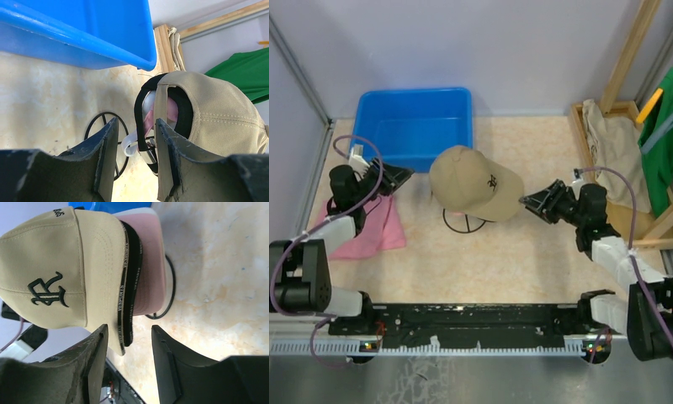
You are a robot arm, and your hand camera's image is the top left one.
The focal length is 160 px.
In terms of distance to the camera, between the tan cap at column 219, row 118 and the spot at pixel column 49, row 19 the larger belongs to the tan cap at column 219, row 118.
The camera depth at the black cap at column 141, row 103 is 9.1 inches.
The actual distance between the tan cap at column 219, row 118 and the black cap at column 141, row 103 is close to 4.0 inches.
The spot at pixel column 130, row 66 and the spot at pixel column 100, row 196 differ in depth, and the closer of them is the spot at pixel column 100, row 196.
Along the camera's viewing axis, the spot at pixel column 13, row 82 is 8.3 inches out.
